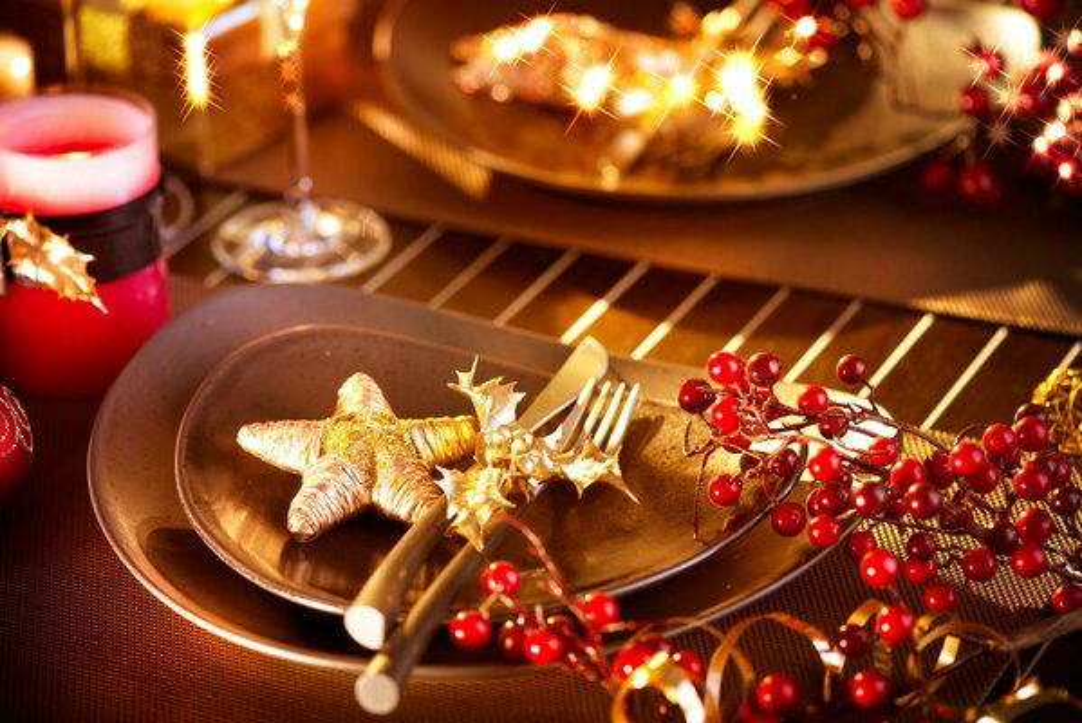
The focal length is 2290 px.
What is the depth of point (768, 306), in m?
1.072
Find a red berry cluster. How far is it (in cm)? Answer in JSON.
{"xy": [896, 485], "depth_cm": 80.2}
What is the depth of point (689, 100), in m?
1.148
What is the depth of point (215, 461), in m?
0.858
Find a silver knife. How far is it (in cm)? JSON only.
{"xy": [436, 517], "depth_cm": 80.0}
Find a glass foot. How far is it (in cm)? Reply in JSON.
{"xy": [302, 241], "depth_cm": 113.6}
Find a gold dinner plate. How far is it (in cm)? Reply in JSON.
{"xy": [277, 617], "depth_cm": 80.0}
